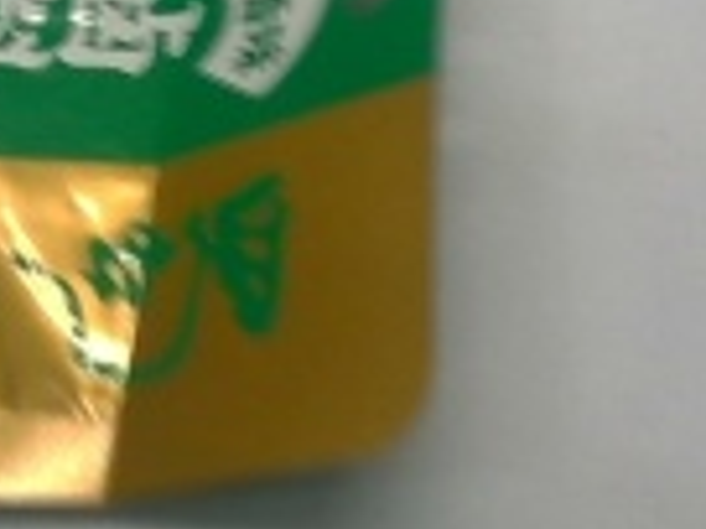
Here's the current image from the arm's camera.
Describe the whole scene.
A blurry close-up shows the corner of a green and gold package against a plain light grey surface. The package has part of some white lettering on its green area and a green line design on its gold area. The left part of the gold area is shiny and wrinkled, while the right part looks darker.

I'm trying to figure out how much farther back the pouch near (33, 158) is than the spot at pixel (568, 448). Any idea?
3.0 centimetres

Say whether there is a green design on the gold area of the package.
Yes, there is a green design on the gold area.

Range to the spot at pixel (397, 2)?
18.5 centimetres

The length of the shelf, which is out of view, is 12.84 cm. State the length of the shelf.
The shelf is 12.84 cm long.

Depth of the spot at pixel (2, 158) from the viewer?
19.4 centimetres

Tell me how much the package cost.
I can't tell the package's price from this photo.

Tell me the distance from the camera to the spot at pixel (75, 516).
16.9 centimetres

